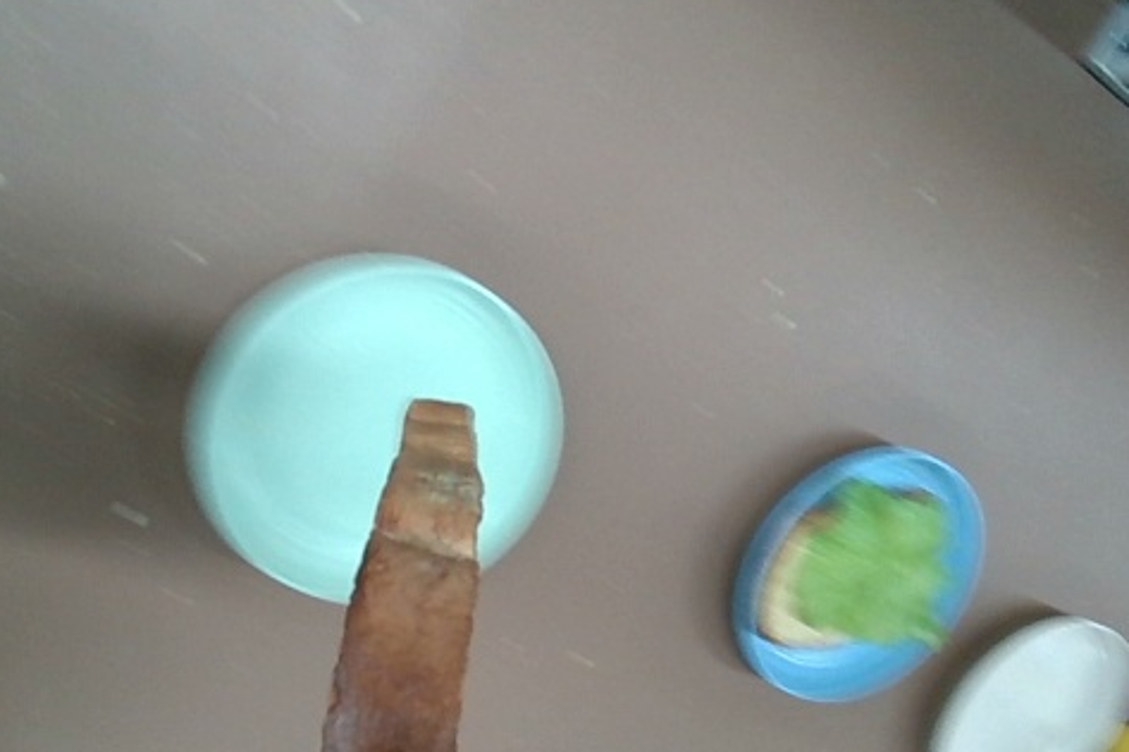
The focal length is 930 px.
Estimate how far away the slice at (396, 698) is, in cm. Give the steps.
Real size ≈ 1.8 cm
Opposite edges: (333, 690), (458, 706)
Size in the image = √((458 − 333)² + (706 − 690)²) = 126 px
Distance from the camera = focal length × real size / size in the image = 930 × 1.8 / 126 = 13.3 cm
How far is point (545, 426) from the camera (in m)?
0.547
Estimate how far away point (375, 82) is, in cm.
46.6
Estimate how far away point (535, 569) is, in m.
0.590
